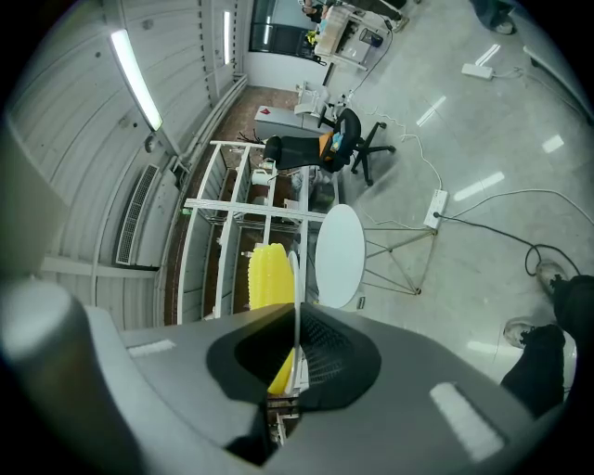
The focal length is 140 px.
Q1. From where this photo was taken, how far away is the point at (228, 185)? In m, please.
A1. 2.12

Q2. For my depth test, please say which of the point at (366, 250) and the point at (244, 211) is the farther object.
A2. point at (244, 211)

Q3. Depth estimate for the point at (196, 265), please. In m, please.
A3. 1.49

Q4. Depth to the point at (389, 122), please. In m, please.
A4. 1.01

